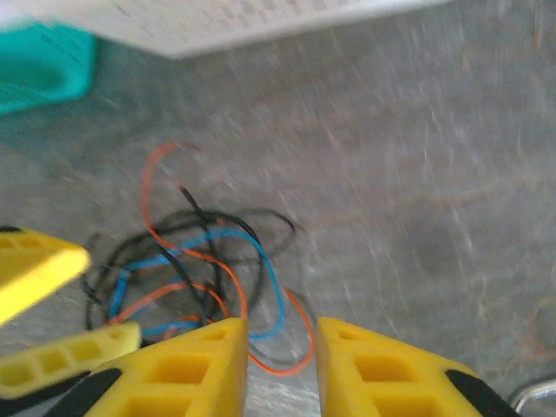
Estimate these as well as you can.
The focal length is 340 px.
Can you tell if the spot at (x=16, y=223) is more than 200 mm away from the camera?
yes

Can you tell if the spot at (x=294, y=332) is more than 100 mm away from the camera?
yes

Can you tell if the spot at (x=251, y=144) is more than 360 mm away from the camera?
no

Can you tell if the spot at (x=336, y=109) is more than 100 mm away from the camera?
yes

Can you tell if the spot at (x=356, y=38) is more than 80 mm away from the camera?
yes

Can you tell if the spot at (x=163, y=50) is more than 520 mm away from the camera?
no

